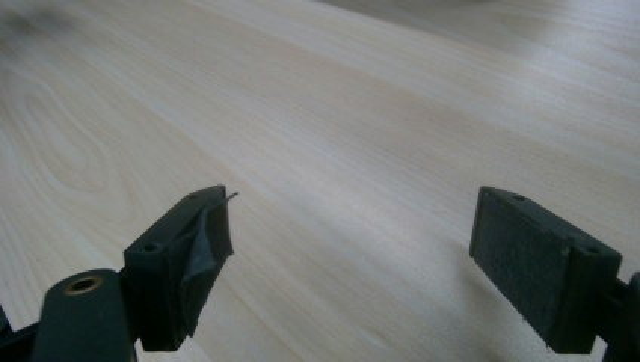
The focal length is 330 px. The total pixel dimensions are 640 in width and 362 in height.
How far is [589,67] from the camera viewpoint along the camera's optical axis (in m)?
0.146

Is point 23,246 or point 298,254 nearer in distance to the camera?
point 298,254

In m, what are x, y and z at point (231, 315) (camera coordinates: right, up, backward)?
(-0.034, -0.053, -0.127)

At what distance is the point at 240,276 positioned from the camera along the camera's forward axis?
13.4 cm

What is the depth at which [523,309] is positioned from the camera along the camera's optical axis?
7.5 cm

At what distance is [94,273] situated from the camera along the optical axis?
64 mm

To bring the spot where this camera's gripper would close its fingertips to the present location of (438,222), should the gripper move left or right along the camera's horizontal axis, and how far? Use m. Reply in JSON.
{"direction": "right", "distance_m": 0.038}

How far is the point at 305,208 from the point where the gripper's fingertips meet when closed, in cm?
3.4

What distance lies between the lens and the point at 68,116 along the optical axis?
211mm

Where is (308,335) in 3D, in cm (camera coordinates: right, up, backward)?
(-0.4, -5.6, -11.8)

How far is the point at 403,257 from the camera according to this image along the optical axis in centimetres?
12.4

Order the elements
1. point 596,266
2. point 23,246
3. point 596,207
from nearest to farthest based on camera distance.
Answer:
point 596,266 < point 596,207 < point 23,246

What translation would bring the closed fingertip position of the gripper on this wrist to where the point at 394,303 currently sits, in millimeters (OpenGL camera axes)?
(18, -38, -5)

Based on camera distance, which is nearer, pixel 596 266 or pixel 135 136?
pixel 596 266

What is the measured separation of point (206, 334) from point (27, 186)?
14.9cm

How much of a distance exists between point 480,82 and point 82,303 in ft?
0.551

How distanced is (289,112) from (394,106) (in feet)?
0.177

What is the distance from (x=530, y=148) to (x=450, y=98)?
41mm

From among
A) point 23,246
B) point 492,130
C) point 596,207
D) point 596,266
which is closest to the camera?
point 596,266

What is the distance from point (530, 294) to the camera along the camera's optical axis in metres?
0.073

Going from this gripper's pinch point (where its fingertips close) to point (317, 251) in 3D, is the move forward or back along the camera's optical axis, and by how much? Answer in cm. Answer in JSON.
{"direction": "forward", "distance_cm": 2.0}

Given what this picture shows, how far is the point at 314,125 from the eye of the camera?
16.4 centimetres

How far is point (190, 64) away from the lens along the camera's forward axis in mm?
210

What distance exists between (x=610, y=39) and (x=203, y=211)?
19.2cm

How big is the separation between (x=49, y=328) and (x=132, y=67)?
8.51 inches

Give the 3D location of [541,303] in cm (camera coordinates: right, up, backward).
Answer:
(4.7, -2.6, -7.0)

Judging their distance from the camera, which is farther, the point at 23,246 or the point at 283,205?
the point at 23,246
